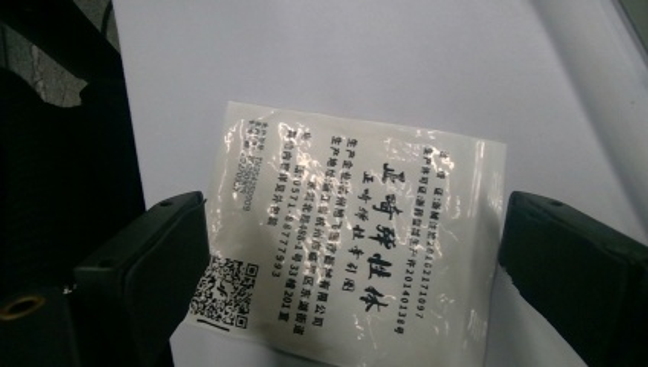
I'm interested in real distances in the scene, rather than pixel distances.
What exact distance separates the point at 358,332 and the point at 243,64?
101mm

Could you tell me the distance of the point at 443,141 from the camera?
0.354ft

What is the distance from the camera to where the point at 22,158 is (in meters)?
0.132

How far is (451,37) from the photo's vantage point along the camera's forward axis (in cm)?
11.5

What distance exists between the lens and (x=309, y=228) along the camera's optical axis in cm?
10.7

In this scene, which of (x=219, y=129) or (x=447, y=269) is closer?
(x=447, y=269)

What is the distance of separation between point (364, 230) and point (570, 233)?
53 millimetres

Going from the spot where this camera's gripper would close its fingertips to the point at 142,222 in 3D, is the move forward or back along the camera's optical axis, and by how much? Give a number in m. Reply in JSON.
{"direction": "back", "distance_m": 0.041}

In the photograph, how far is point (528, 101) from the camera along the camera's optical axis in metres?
0.107

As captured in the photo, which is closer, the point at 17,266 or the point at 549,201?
the point at 549,201

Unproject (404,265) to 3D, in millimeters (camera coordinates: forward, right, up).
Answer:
(101, 25, -25)

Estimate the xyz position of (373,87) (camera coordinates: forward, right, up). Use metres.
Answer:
(0.115, 0.017, 0.033)

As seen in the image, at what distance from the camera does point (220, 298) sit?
0.107 m

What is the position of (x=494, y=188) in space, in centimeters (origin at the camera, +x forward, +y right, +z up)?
(10.4, 5.4, -0.2)

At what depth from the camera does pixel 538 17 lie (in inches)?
4.40

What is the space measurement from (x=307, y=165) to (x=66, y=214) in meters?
0.098

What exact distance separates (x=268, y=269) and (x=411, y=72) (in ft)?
0.269

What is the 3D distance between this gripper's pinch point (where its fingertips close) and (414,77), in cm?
4.9

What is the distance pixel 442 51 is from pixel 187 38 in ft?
0.316

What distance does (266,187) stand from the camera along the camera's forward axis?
0.113 meters

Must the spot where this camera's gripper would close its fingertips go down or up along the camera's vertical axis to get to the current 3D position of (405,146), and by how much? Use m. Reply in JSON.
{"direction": "up", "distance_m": 0.019}

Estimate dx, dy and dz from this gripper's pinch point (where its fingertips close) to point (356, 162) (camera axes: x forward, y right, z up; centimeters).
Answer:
(-0.4, 0.2, 1.3)

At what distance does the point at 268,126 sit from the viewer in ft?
0.385

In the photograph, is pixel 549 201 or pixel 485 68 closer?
pixel 549 201

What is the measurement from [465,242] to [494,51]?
65 mm
